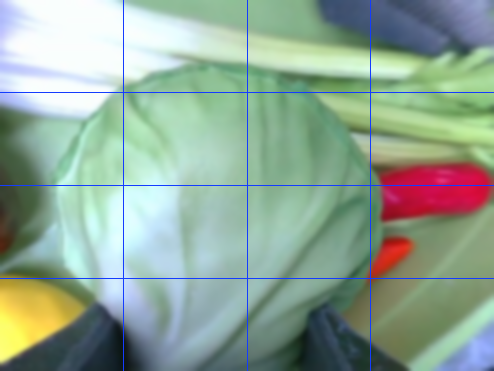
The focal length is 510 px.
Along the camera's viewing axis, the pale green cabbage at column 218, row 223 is 111 millimeters out.
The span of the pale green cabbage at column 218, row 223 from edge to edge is 73 millimeters.
